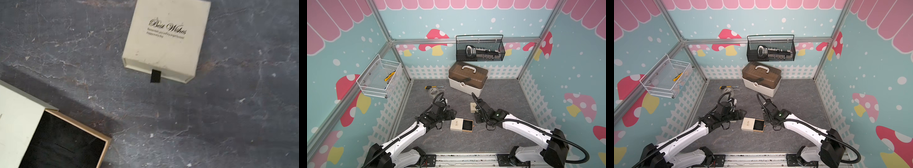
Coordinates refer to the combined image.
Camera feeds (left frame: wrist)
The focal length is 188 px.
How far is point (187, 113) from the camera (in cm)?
22.7
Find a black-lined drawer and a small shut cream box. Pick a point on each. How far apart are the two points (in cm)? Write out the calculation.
Black-lined drawer: at (62, 157), depth ~ 21.2 cm
Small shut cream box: at (166, 35), depth ~ 20.3 cm
Offset in the image plane ~ 17.1 cm
Depth offset = 21.2 - 20.3 = 0.9 cm
Distance = sqrt(offset in the image plane**2 + depth offset**2) = sqrt(17.1**2 + 0.9**2) = 17.1 cm
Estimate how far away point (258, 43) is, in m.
0.232
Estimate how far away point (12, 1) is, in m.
0.260
